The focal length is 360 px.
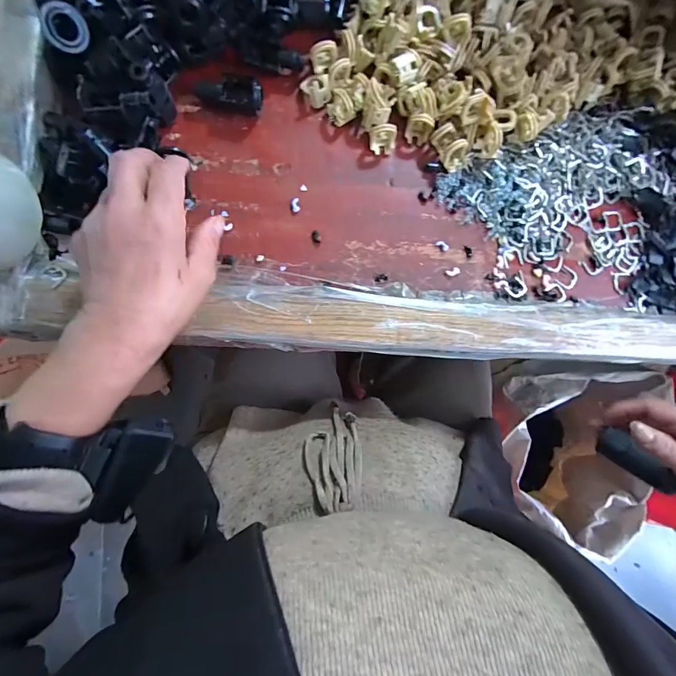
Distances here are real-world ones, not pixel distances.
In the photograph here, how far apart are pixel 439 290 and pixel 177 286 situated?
0.218 meters

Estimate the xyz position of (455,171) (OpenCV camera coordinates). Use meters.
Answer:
(0.107, -0.151, 0.329)

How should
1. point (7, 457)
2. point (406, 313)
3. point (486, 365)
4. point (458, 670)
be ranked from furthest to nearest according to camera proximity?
point (486, 365) > point (406, 313) > point (7, 457) > point (458, 670)

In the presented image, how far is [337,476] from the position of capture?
266 millimetres

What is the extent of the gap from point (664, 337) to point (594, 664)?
0.311 metres

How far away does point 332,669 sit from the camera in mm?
123

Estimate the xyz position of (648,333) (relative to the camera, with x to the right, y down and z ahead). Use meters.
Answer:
(0.284, -0.004, 0.333)

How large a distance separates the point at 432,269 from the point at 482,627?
25.7 cm

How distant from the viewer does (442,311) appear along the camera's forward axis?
313mm

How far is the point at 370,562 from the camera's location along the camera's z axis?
0.515 ft

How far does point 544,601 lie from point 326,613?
9.2 centimetres

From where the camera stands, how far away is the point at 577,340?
0.324 m

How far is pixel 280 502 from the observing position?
263 millimetres

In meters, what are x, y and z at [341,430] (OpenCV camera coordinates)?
(0.003, 0.081, 0.319)

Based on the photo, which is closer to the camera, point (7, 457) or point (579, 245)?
point (7, 457)

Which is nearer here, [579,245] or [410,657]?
[410,657]

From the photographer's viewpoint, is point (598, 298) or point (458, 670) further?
point (598, 298)

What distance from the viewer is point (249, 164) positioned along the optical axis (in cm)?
31.4

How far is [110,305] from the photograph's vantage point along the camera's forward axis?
0.669ft

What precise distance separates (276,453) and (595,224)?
1.203ft

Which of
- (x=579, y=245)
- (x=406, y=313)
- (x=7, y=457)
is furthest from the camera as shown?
(x=579, y=245)

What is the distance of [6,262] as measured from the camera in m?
0.270

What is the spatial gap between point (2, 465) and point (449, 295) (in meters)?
0.321
